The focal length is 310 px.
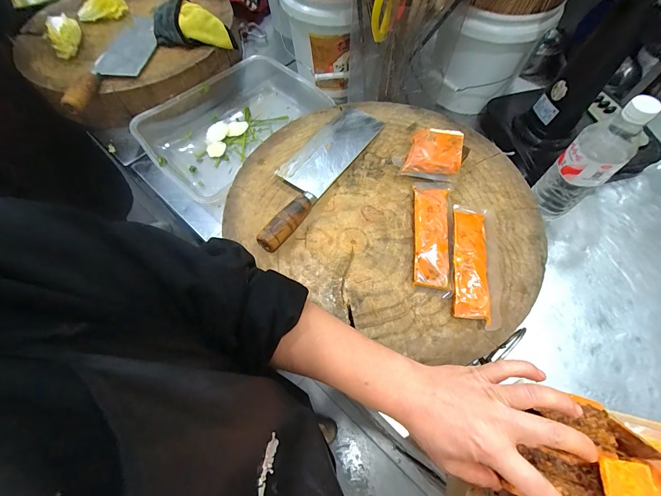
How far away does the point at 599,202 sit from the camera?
569mm

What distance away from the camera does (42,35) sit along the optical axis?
64.8cm

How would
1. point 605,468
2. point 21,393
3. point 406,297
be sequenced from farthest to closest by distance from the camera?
point 406,297, point 605,468, point 21,393

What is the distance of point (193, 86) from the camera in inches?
25.22

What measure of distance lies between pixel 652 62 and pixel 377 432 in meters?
1.92

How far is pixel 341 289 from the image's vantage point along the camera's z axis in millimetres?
401

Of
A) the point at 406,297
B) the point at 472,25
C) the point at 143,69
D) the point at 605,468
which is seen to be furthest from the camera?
the point at 143,69

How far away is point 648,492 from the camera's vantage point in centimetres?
22.3

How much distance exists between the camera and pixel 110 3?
643 mm

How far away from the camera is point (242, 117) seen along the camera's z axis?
0.68m

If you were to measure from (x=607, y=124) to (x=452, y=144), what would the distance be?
0.643 feet

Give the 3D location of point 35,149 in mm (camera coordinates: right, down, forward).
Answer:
(-591, -196, 613)

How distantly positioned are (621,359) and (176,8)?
993 mm

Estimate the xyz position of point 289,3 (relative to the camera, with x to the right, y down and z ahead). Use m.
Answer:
(-0.074, -0.446, 0.560)

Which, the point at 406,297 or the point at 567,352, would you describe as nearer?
the point at 406,297

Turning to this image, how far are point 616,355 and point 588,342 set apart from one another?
1.44 inches

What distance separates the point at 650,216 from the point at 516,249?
0.35 m

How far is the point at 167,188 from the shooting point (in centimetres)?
60.0

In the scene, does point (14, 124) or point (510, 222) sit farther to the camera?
point (14, 124)

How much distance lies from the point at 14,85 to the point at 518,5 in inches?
34.69

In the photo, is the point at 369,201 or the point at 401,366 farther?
the point at 369,201

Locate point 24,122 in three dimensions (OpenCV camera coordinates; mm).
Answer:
(-589, -241, 589)

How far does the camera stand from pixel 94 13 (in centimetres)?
66.3
